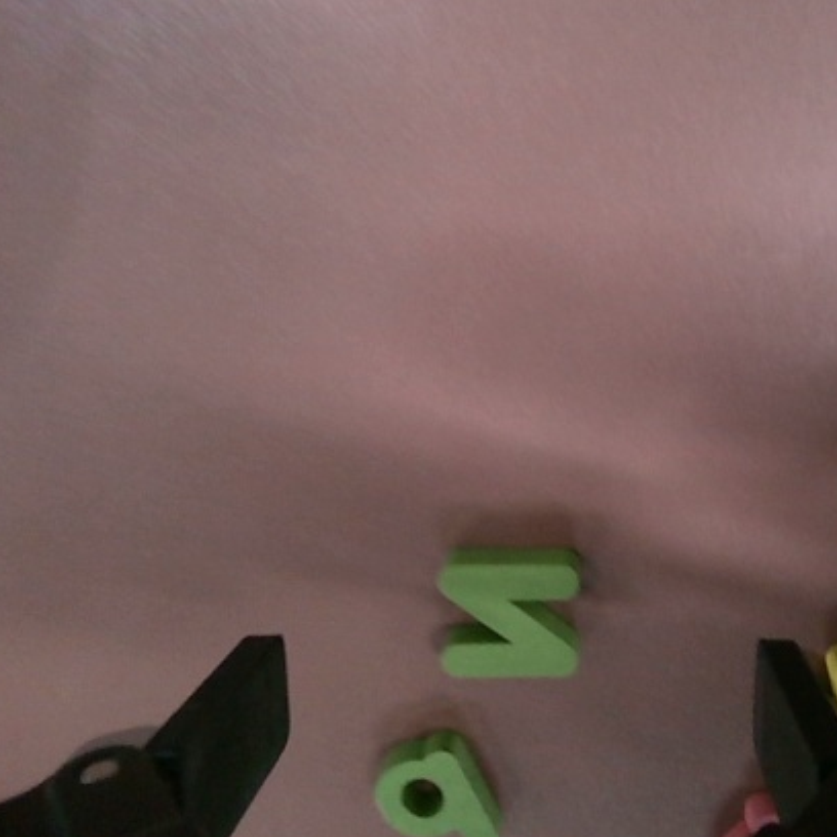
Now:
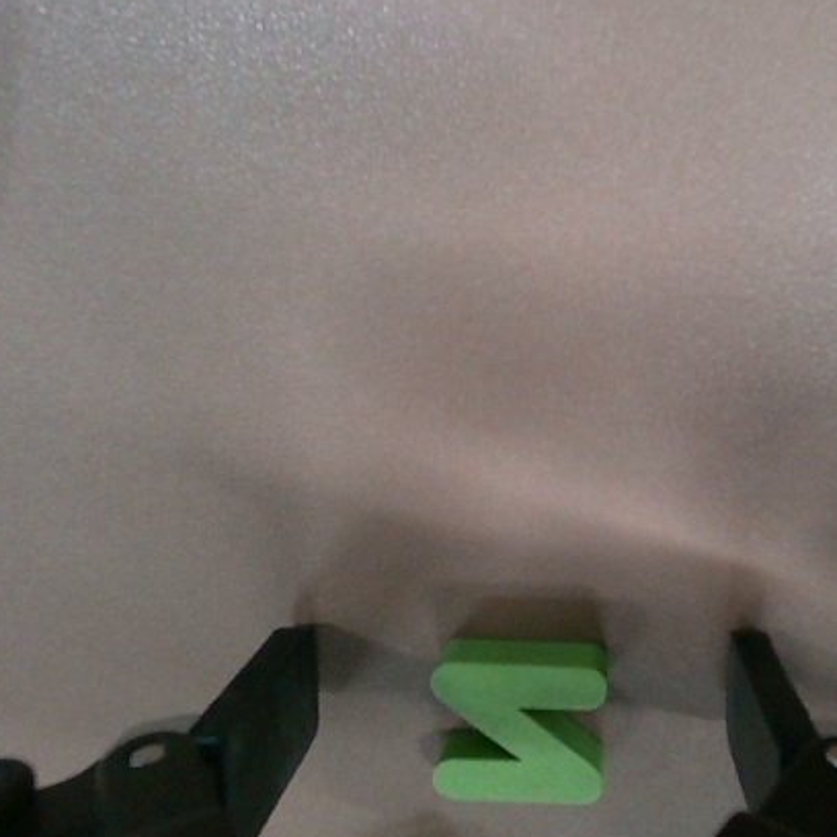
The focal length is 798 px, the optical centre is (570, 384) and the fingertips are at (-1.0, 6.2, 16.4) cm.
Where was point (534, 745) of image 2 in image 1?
[522, 630]
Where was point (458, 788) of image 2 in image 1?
[462, 668]
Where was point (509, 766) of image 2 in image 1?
[503, 648]
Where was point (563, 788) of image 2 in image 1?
[546, 665]
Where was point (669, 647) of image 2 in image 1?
[628, 549]
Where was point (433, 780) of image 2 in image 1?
[442, 662]
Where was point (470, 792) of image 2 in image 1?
[472, 671]
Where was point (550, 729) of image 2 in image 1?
[534, 617]
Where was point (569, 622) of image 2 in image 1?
[547, 529]
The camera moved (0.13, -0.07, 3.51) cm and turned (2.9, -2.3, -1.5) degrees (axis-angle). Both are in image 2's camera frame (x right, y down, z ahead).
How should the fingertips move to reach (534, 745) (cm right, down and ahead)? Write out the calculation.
In image 1: (522, 630)
Lens distortion: small
Without the rotation = (522, 630) rotated by (-2.9, 2.3, 1.5) degrees = (546, 674)
Disparity in y = 674 - 745 = -71 px
Pixels from centre = 674 - 384 = 290 px
Depth = (focal length · move down - pixels from centre · move ahead) / disparity = (798 · (-0.07) - 290 · 3.51) / (-71) = (-55.86 - 1017.9) / (-71) = -1073.76 / (-71) = 15.1 cm
Right of the camera = (x - centre x) · depth / focal length = (534 - 570) · 15.1 / 798 = -0.7 cm
Down from the camera = (y - centre y) · depth / focal length = (745 - 384) · 15.1 / 798 = 6.8 cm
Offset = (right, down, depth) - fingertips = (-0.7, 6.8, 15.1) - (-1.0, 6.2, 16.4) = (0.3, 0.6, -1.3) cm
Would closing now pinch that exact spot? yes
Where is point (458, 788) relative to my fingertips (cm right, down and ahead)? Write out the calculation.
In image 1: (462, 668)
Lens distortion: small
Without the rotation = (462, 668) rotated by (-2.9, 2.3, 1.5) degrees = (485, 710)
Disparity in y = 710 - 788 = -78 px
Pixels from centre = 710 - 384 = 326 px
Depth = (focal length · move down - pixels from centre · move ahead) / disparity = (798 · (-0.07) - 326 · 3.51) / (-78) = (-55.86 - 1144.26) / (-78) = -1200.12 / (-78) = 15.4 cm
Right of the camera = (x - centre x) · depth / focal length = (458 - 570) · 15.4 / 798 = -2.2 cm
Down from the camera = (y - centre y) · depth / focal length = (788 - 384) · 15.4 / 798 = 7.8 cm
Offset = (right, down, depth) - fingertips = (-2.2, 7.8, 15.4) - (-1.0, 6.2, 16.4) = (-1.2, 1.6, -1.0) cm
Would closing now pinch that exact spot? maybe
